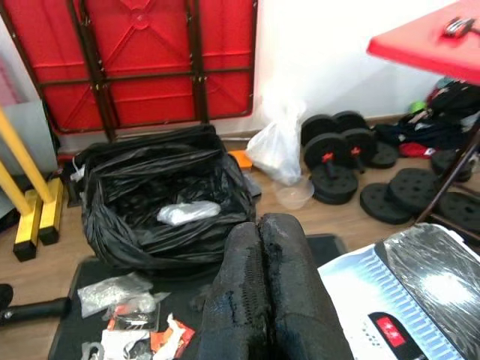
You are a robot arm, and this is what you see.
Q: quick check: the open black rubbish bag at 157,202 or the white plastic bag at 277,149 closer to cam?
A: open black rubbish bag
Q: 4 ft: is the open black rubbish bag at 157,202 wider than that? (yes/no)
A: no
